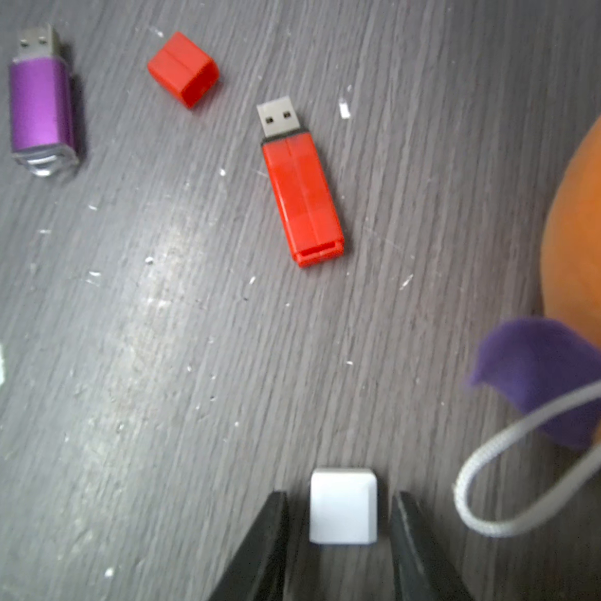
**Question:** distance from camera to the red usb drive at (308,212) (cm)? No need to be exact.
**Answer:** 11 centimetres

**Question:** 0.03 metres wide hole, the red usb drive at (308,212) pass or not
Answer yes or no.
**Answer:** yes

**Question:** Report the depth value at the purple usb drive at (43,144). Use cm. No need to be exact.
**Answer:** 11 centimetres

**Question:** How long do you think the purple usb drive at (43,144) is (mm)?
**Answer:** 53 millimetres

